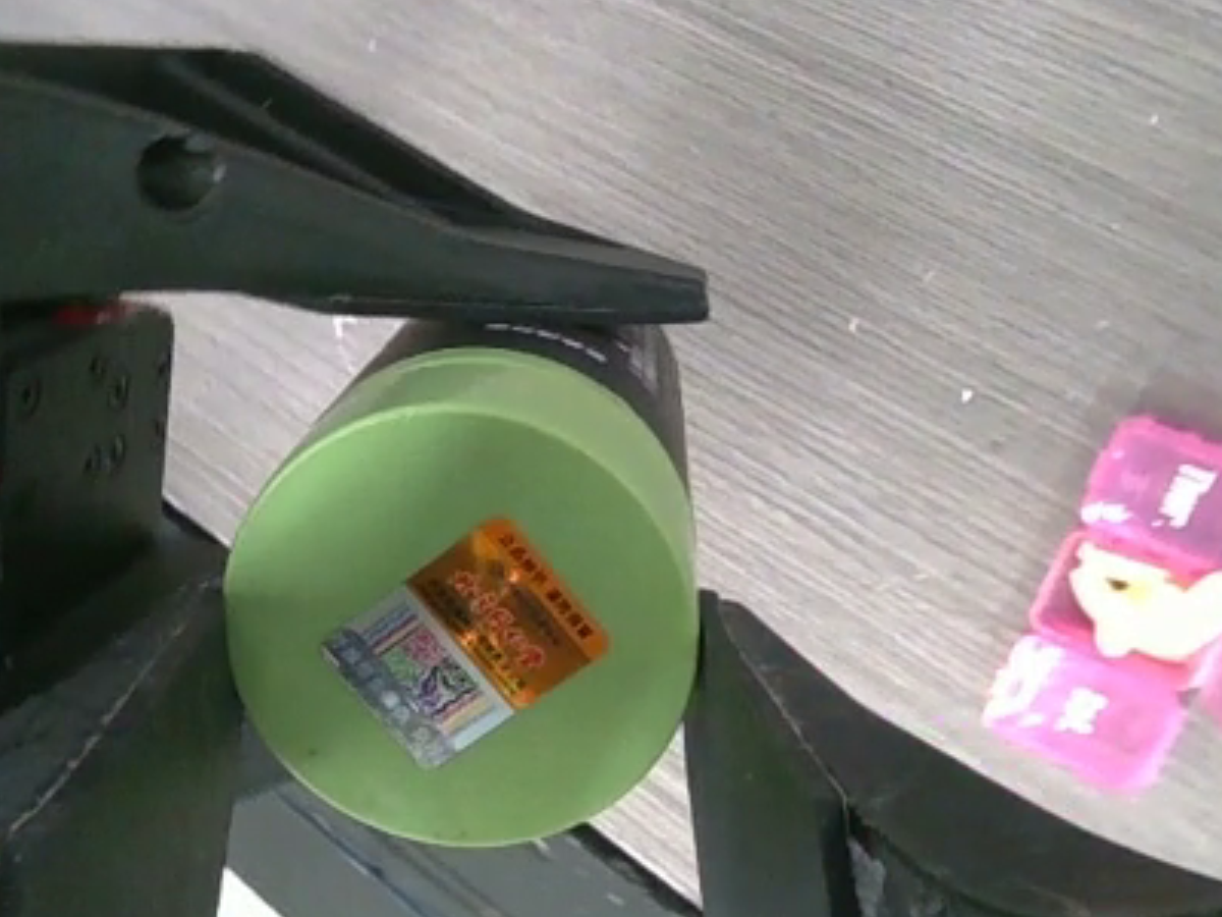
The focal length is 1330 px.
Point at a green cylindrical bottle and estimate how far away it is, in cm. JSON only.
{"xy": [465, 539], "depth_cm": 13.4}
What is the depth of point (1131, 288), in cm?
32.0
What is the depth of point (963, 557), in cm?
34.8
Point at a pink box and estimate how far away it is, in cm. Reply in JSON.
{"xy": [1186, 499], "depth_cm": 30.0}
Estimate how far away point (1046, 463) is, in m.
0.335
